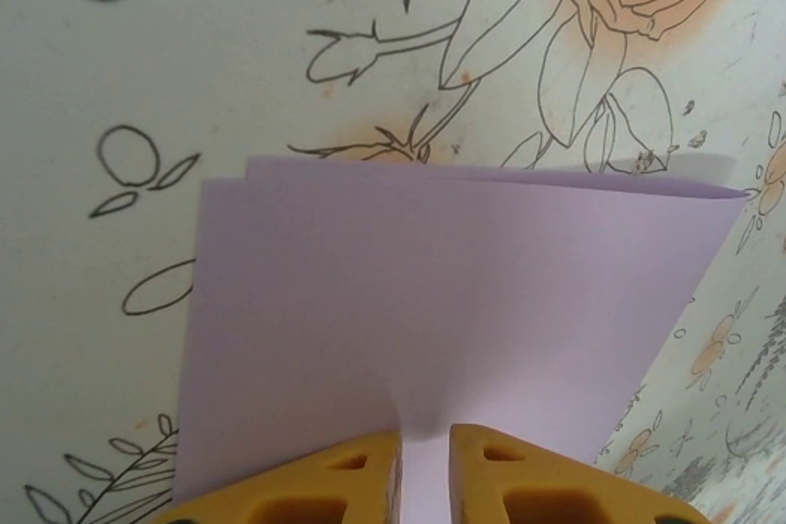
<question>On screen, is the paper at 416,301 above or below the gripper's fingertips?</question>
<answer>above</answer>
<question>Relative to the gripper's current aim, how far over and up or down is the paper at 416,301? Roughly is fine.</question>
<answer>1 millimeter to the left, 31 millimeters up</answer>
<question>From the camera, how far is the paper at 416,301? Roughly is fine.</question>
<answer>78 millimeters</answer>
